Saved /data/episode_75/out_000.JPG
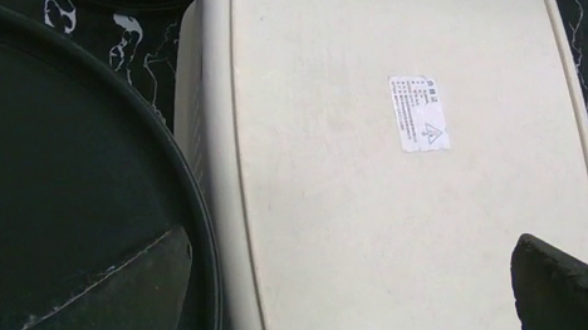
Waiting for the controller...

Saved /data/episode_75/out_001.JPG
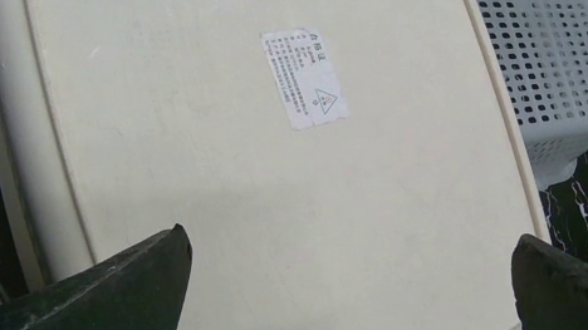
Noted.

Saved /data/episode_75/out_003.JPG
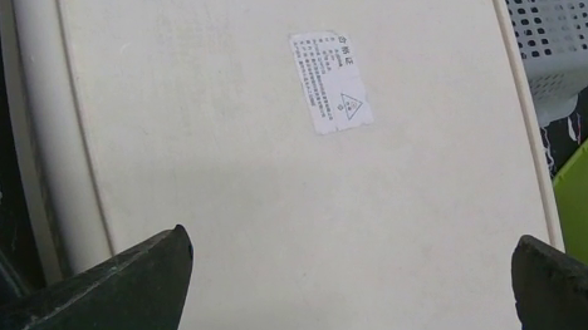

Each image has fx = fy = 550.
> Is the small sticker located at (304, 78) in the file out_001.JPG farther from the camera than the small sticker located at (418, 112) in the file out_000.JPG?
No
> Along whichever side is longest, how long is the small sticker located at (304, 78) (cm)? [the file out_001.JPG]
4.7cm
